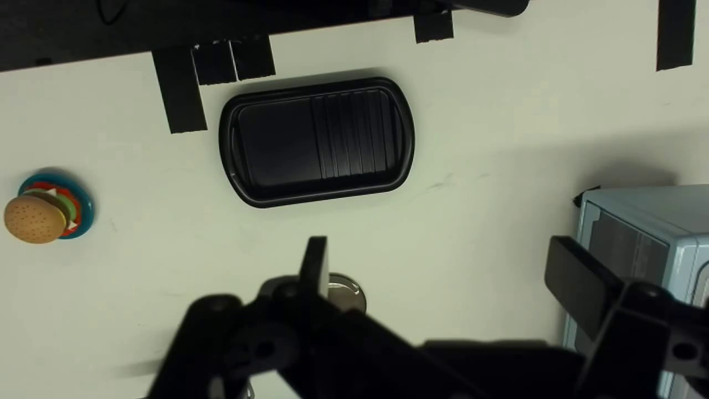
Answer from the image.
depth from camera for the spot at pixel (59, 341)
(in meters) roughly 0.642 meters
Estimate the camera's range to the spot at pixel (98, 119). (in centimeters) roughly 53.8 centimeters
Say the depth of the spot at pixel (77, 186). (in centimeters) roughly 56.1 centimeters
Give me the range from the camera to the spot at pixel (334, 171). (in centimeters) roughly 56.5 centimeters
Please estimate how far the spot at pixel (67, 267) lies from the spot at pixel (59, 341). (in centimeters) roughly 13.3 centimeters
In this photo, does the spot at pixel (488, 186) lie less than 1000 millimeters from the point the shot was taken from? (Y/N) Y
